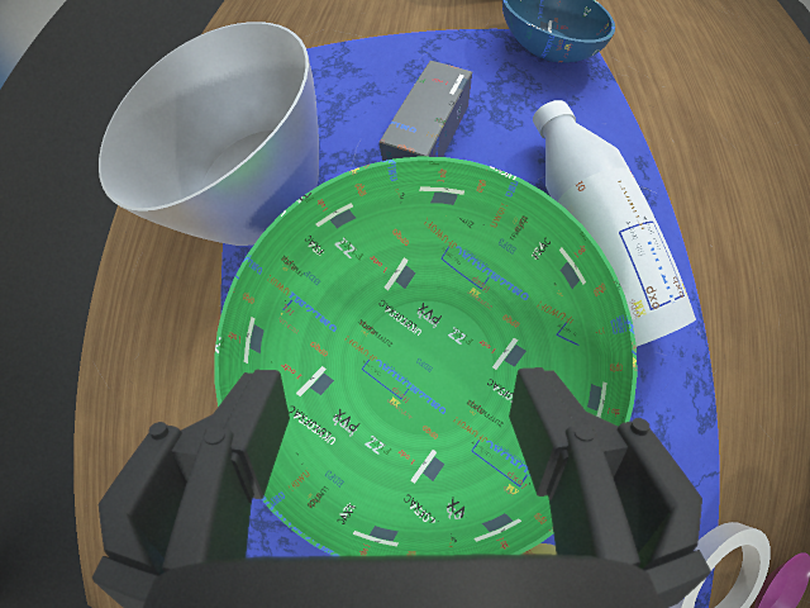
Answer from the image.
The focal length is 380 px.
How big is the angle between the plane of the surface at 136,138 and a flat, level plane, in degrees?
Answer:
82 deg
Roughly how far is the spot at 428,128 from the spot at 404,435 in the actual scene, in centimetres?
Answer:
19 cm
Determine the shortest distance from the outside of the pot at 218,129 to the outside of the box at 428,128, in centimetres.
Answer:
4 cm
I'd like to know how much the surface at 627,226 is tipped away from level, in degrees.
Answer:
17 deg
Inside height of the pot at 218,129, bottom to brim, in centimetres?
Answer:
10 cm
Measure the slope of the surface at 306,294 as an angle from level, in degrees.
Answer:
45 deg
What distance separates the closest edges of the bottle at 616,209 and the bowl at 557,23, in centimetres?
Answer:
7 cm
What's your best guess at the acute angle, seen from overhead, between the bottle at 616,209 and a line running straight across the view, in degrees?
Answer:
73 deg
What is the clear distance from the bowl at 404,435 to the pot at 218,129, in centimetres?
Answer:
2 cm
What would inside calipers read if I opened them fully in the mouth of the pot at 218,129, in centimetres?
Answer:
14 cm
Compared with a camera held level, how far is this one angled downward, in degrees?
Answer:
77 deg
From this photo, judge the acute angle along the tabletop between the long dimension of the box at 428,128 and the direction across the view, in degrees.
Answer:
66 deg
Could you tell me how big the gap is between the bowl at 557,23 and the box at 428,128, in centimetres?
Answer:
8 cm
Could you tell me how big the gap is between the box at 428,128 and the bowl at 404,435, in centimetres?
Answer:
3 cm
